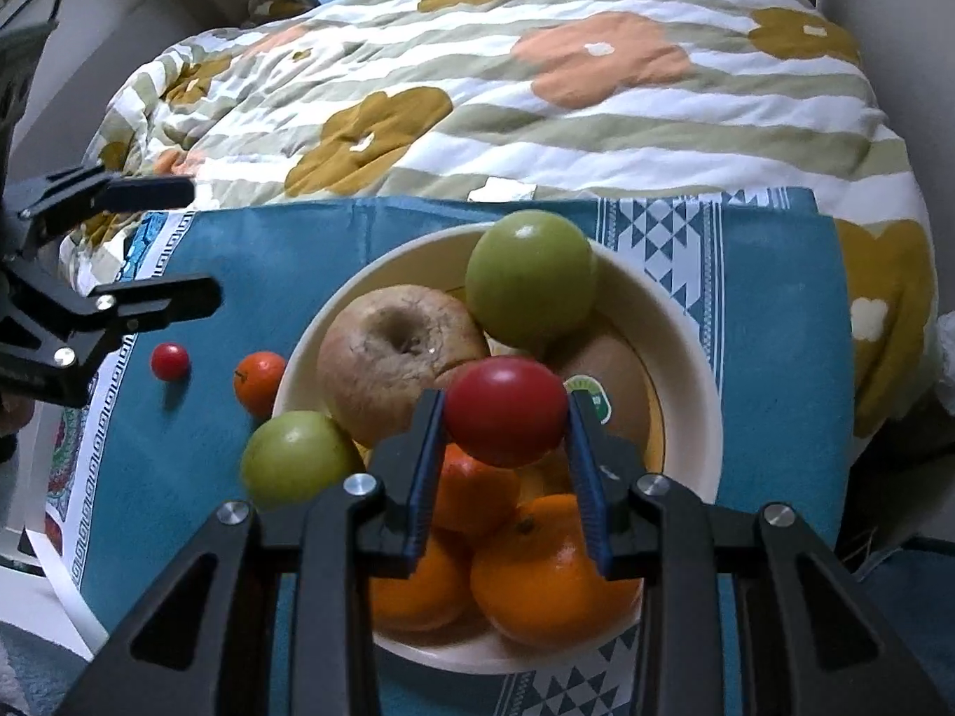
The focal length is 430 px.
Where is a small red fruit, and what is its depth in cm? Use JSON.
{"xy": [506, 405], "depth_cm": 10.3}
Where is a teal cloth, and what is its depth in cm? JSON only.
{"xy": [764, 288], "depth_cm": 18.7}
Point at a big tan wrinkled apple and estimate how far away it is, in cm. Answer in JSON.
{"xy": [386, 349], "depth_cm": 15.3}
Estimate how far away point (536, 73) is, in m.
0.60
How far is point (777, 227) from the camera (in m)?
0.20
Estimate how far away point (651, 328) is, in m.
0.17
